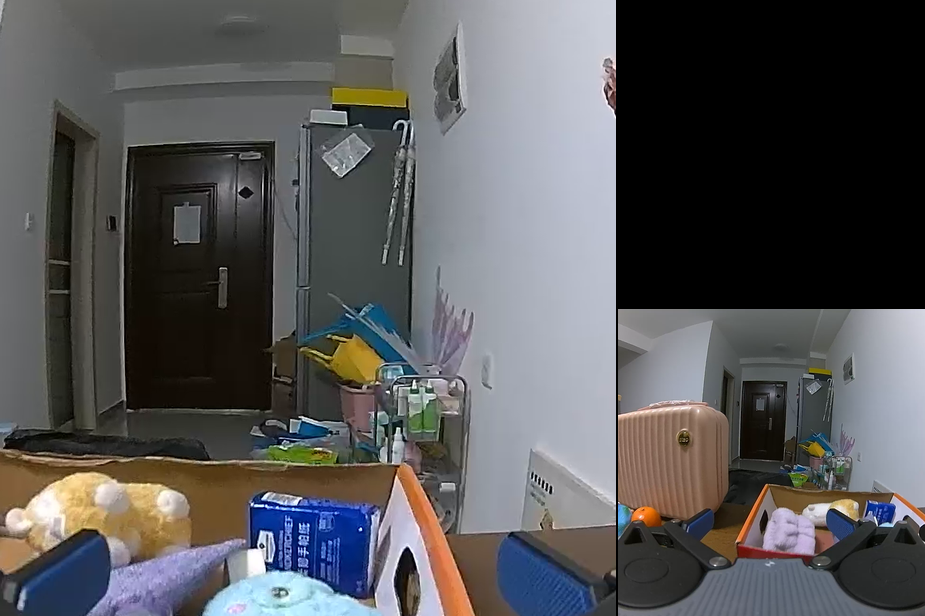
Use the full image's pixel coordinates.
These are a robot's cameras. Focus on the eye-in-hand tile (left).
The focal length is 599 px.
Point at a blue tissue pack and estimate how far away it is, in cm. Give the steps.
Pixel: (313, 542)
Opposite edges: (248, 537), (373, 551)
Apparent size = sqrt((373 - 248)**2 + (551 - 537)**2) = 126 px
Actual size ~ 7.5 cm
Distance = focal length * actual size / apparent size = 599 * 7.5 / 126 = 35.7 cm
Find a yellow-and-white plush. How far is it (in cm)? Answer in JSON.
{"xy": [104, 506], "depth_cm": 27.5}
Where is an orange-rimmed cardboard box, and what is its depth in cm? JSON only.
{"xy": [433, 542], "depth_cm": 25.8}
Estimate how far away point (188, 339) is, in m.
4.644
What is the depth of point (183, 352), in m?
4.662
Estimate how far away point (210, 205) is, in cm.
447.0
